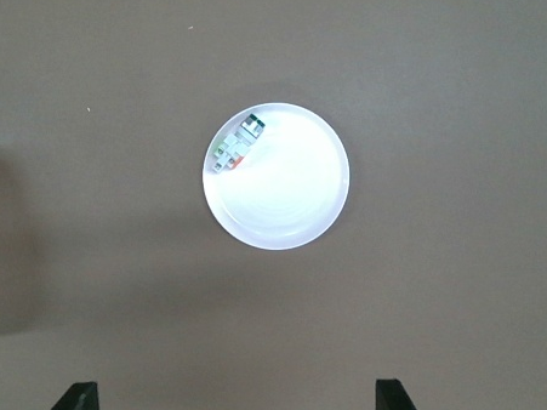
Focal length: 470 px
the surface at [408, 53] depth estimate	23.2 in
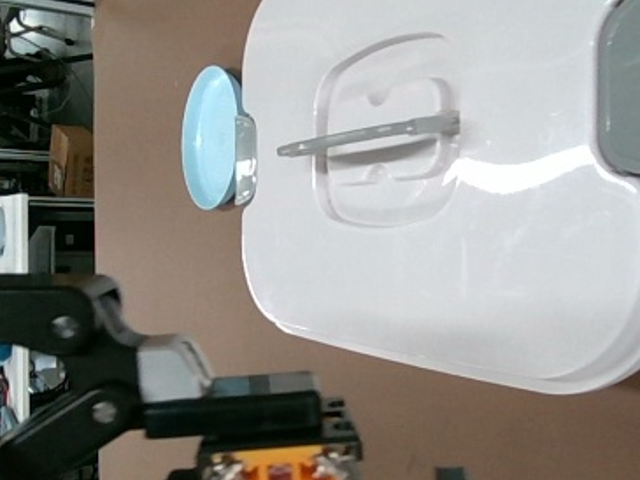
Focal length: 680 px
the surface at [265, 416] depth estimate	5.8 in
